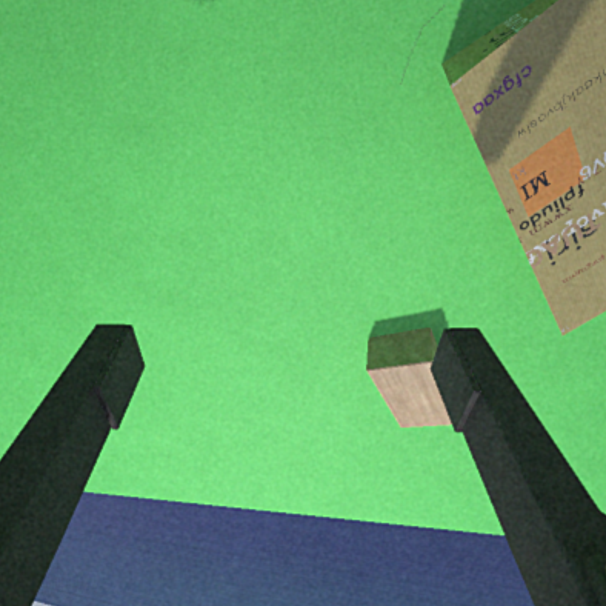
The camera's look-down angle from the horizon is 44 degrees.
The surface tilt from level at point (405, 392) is 0 degrees.
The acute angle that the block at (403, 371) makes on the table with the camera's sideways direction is 63 degrees.
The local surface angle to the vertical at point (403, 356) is 0 degrees.
